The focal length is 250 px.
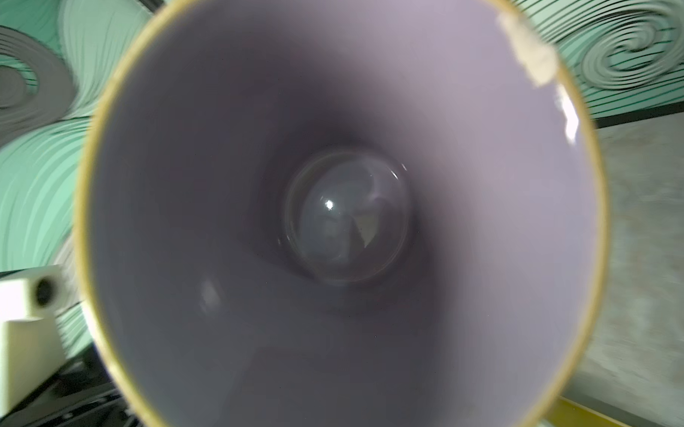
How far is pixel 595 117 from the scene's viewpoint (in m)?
0.42

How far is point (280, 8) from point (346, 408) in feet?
0.28

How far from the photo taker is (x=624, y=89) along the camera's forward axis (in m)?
0.37

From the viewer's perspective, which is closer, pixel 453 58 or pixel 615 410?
pixel 453 58

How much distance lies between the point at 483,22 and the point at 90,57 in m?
0.80

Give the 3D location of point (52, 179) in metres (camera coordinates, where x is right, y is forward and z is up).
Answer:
(-0.569, 0.511, 0.063)

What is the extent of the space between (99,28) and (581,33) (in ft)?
2.94

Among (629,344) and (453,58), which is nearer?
(453,58)

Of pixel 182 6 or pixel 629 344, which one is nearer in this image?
pixel 182 6

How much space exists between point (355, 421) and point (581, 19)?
1.693ft

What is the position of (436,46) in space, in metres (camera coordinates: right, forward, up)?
(0.019, 0.050, 0.032)

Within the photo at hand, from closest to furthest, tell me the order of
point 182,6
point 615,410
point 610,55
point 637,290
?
point 182,6, point 615,410, point 637,290, point 610,55

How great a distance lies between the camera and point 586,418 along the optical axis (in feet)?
0.84

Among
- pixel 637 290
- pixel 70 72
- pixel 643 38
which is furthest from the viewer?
pixel 70 72

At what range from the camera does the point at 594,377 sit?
10.71 inches

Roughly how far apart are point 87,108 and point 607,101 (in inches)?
38.33

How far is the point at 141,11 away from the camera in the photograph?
590 millimetres

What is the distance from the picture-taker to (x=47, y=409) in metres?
0.16

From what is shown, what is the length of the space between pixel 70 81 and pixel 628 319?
978mm

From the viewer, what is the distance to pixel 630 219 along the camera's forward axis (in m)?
0.31

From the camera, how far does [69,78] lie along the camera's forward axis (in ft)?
1.72

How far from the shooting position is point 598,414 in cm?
25.3

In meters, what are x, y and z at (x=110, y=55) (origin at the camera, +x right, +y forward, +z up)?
(-0.508, 0.562, 0.325)
